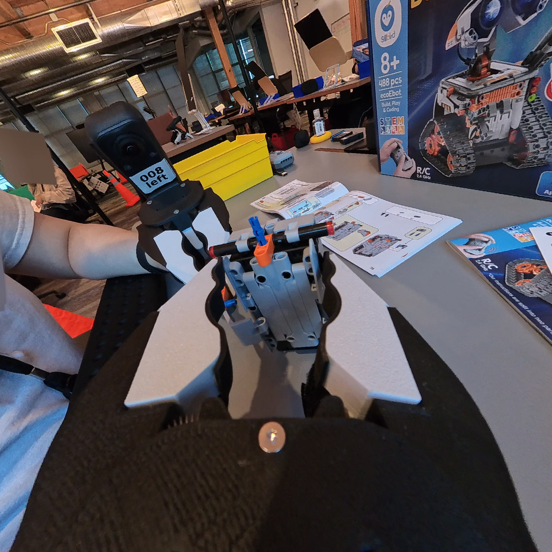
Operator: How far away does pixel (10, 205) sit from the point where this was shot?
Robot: 320 mm.
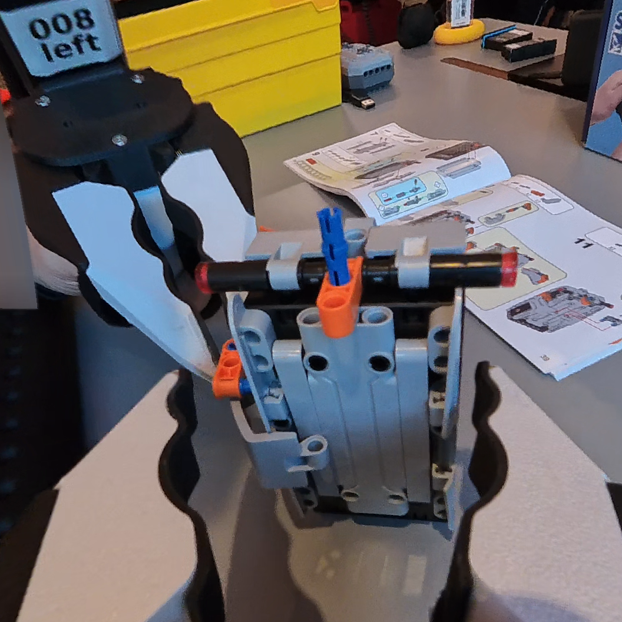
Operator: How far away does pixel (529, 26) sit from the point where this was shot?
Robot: 748 mm.
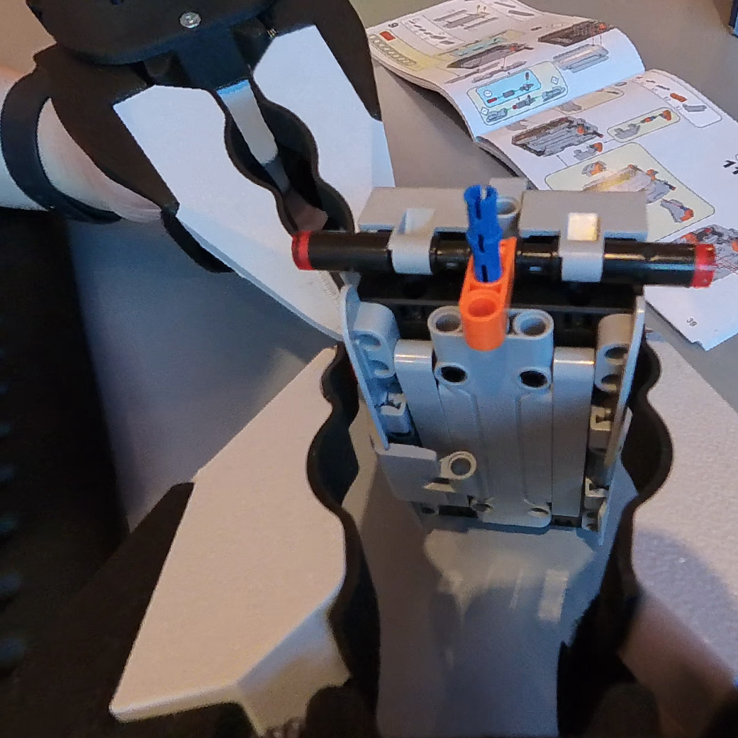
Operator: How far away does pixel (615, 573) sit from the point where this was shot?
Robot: 72 mm.
